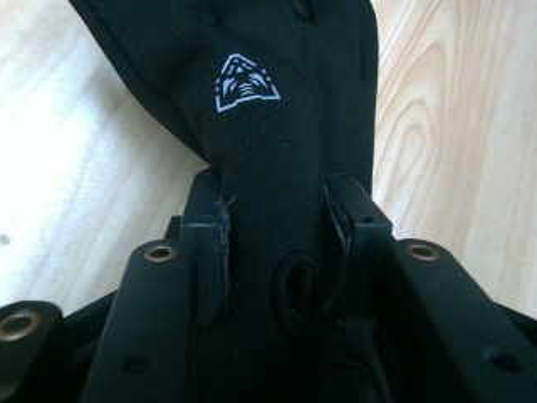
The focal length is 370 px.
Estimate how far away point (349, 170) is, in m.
0.120
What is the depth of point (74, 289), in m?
0.116
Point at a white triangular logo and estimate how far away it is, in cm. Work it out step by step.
Location: (247, 81)
Edges: (214, 85), (267, 74)
Apparent size = sqrt((267 - 214)**2 + (85 - 74)**2) = 54 px
Actual size ~ 1.4 cm
Depth = focal length * actual size / apparent size = 370 * 1.4 / 54 = 9.6 cm
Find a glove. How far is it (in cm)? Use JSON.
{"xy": [267, 126], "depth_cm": 9.1}
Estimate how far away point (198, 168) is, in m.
0.135
